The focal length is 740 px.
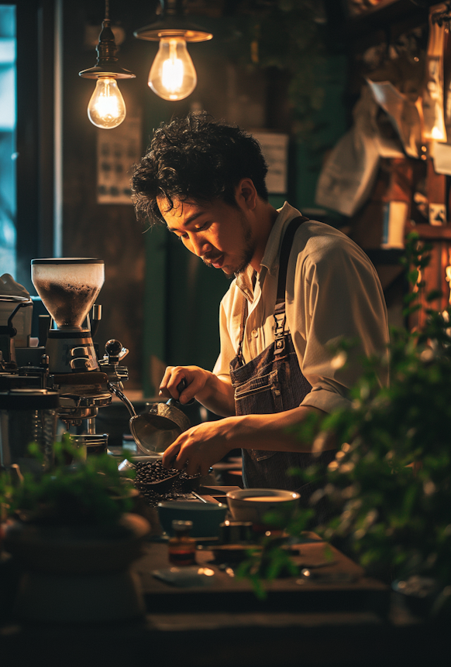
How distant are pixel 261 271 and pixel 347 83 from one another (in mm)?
2099

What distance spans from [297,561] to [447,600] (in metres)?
0.31

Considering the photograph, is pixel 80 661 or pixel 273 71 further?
pixel 273 71

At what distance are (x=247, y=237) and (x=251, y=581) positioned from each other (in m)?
1.32

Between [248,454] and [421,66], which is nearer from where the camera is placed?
[248,454]

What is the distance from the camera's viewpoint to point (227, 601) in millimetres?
966

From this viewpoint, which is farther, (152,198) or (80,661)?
(152,198)

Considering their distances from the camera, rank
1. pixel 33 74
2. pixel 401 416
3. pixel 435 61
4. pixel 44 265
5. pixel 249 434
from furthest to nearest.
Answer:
pixel 33 74, pixel 435 61, pixel 44 265, pixel 249 434, pixel 401 416

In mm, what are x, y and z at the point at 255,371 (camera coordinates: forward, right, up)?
(2133, 86, -108)

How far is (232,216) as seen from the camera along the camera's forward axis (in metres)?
2.11

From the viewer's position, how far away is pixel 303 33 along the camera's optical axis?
3777 millimetres

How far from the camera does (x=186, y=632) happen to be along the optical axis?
0.87 metres

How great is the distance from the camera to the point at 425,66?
360cm

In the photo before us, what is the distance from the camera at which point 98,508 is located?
35.5 inches

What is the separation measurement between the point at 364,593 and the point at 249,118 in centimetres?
316

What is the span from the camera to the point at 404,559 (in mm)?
860

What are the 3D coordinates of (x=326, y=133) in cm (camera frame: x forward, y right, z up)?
(385, 52, 104)

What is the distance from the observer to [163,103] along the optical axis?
3684 millimetres

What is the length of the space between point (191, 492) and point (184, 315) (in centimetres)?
212

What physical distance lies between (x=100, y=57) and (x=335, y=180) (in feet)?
5.62

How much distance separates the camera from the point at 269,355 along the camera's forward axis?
81.9 inches

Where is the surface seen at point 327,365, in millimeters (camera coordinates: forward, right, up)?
(1769, 242, -76)

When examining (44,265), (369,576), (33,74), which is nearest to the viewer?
(369,576)
